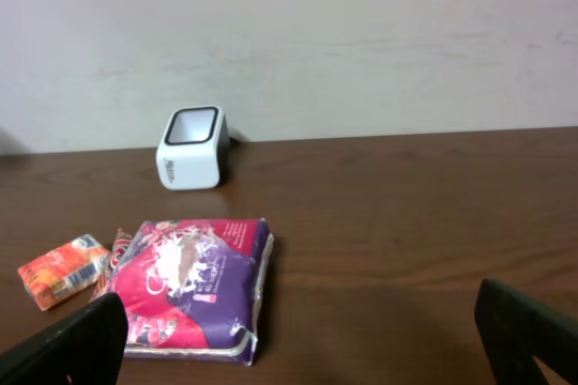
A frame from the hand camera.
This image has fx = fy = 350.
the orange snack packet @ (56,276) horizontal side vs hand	Left
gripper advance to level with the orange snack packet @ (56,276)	7.3 in
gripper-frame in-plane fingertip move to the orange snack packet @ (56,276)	Left 8.8 in, down 5.3 in
